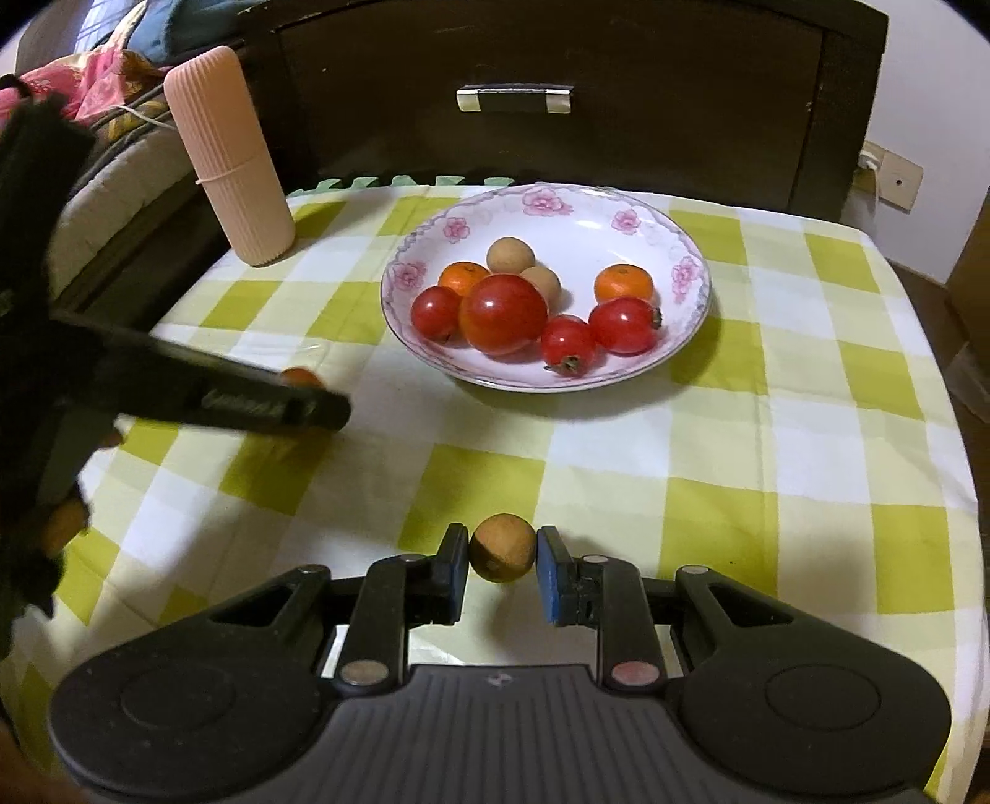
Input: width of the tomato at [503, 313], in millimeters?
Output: 42 millimeters
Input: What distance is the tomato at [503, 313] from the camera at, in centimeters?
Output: 21.0 centimeters
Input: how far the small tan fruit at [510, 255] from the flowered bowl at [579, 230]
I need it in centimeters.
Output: 6.6 centimeters
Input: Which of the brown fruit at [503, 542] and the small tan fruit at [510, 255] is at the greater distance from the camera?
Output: The small tan fruit
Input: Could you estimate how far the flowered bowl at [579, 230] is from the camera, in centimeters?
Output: 28.5 centimeters
